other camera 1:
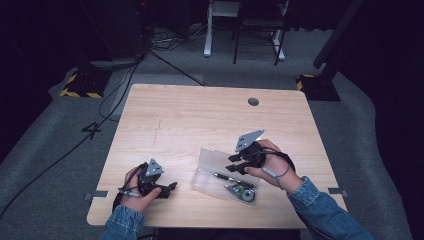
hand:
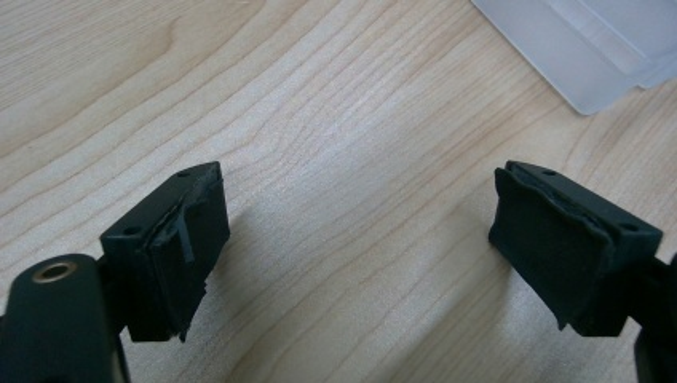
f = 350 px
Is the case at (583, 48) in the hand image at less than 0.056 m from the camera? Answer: No.
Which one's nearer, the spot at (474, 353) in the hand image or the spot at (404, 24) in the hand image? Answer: The spot at (474, 353) in the hand image.
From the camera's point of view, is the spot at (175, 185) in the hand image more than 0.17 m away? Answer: No.
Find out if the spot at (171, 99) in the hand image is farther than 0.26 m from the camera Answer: No.
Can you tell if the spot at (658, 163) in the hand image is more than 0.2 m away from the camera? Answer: No.
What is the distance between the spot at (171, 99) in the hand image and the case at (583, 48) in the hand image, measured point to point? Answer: 0.141 m.
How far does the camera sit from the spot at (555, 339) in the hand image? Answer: 0.091 m.
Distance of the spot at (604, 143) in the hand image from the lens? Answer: 0.116 m.
